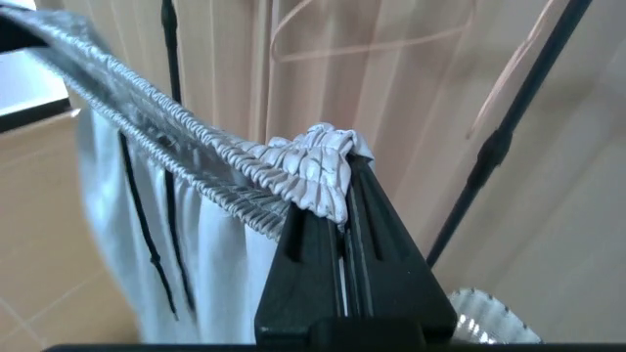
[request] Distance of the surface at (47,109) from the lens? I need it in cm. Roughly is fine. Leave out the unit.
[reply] 156
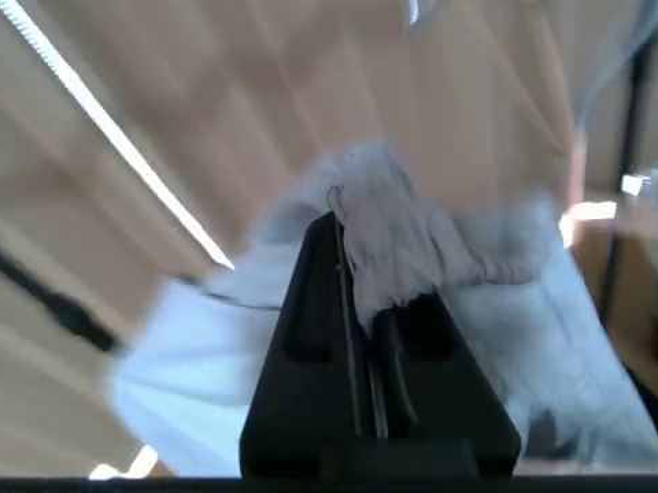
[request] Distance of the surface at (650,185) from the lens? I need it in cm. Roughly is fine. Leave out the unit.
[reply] 77
